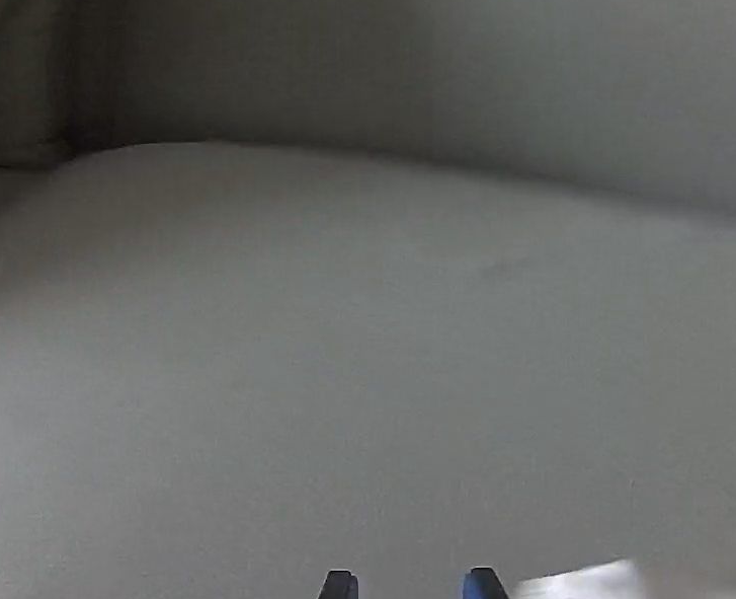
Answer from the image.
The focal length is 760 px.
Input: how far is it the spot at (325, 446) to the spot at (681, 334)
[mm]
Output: 180 millimeters
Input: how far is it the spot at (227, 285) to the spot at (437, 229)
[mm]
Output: 125 millimeters
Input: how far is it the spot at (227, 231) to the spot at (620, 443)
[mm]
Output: 264 millimeters
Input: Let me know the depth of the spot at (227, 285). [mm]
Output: 396 millimeters
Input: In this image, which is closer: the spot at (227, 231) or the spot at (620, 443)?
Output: the spot at (620, 443)
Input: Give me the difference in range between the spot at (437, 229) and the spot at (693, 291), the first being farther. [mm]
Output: 62 millimeters
